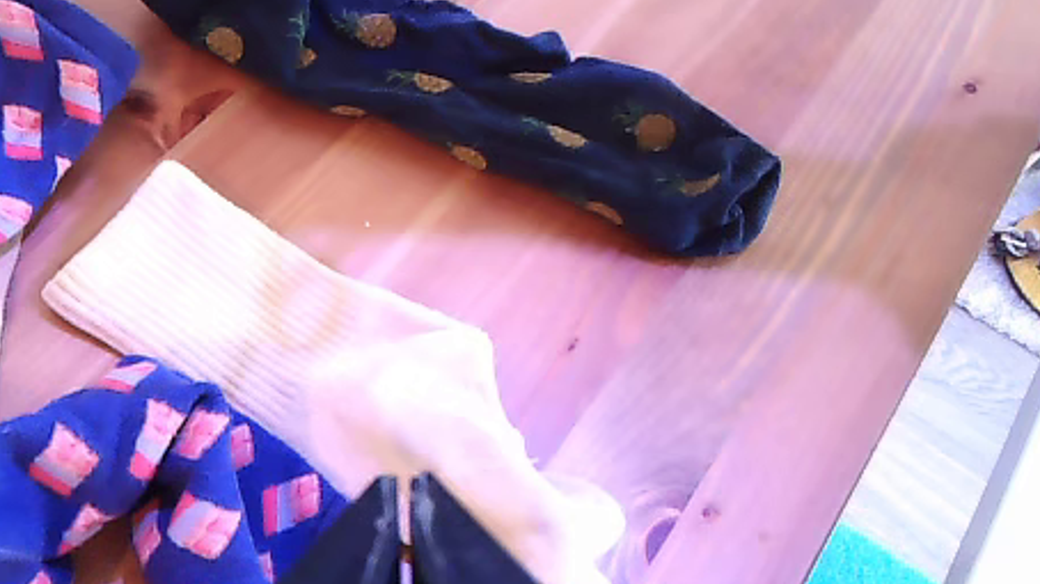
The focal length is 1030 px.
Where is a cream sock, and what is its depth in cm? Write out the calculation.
Position in the image: (372, 383)
Edge pixels: (97, 238), (622, 528)
Apparent size = √((622 − 97)² + (528 − 238)²) = 600 px
Actual size ≈ 20.7 cm
Distance from the camera = focal length × actual size ÷ apparent size = 1030 × 20.7 ÷ 600 = 35.5 cm
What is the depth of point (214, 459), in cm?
28.3
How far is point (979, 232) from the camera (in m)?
0.414
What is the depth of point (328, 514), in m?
0.321
